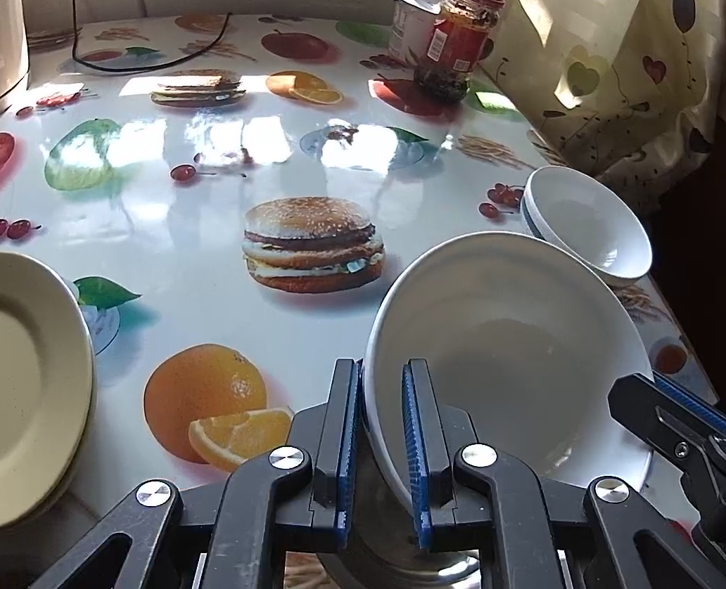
Q1. please estimate depth for the fruit-print tablecloth at (211, 185)
[A] 28.9 cm [B] 61.4 cm
A1. [A] 28.9 cm

Q2. What's the distance to the large white bowl at (506, 354) from the camera position?
[A] 34.5 cm [B] 10.6 cm [C] 23.3 cm [D] 15.7 cm
A2. [D] 15.7 cm

Q3. Please tell me the depth of the white tub at (415, 24) as seen from the camera.
[A] 80.1 cm [B] 43.1 cm
A3. [B] 43.1 cm

Q4. What's the range from the camera to the steel bowl at (408, 579)?
[A] 27.9 cm [B] 16.3 cm
A4. [B] 16.3 cm

